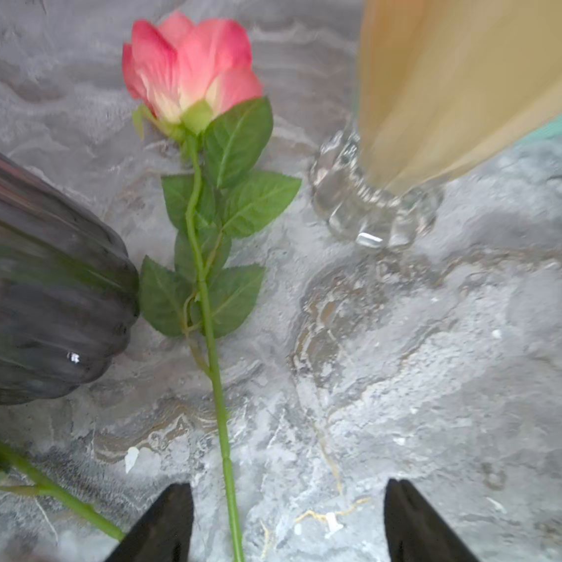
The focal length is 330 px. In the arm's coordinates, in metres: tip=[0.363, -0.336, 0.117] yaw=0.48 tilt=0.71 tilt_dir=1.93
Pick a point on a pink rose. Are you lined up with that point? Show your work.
Pink rose: at (190, 72)
Where the gripper would land, going straight down: (270, 439)
Offset right in the image ≈ -0.046 m
Offset up in the image ≈ 0.177 m
Image right, in the arm's axes = (cos(yaw), sin(yaw)) = (cos(0.48), sin(0.48)) = (0.887, 0.462)
Image up, in the arm's axes = (-sin(yaw), cos(yaw)) = (-0.462, 0.887)
Move = offset right * image right + offset up * image up = -0.046 * (0.887, 0.462) + 0.177 * (-0.462, 0.887) = (-0.123, 0.136) m
Goal = tip + move = (0.363, -0.336) + (-0.123, 0.136) = (0.240, -0.200) m
Length of the move = sqrt((-0.123)^2 + 0.136^2) = 0.183 m
Lined up (within 0.02 m)? 0.183 >= 0.02, so no
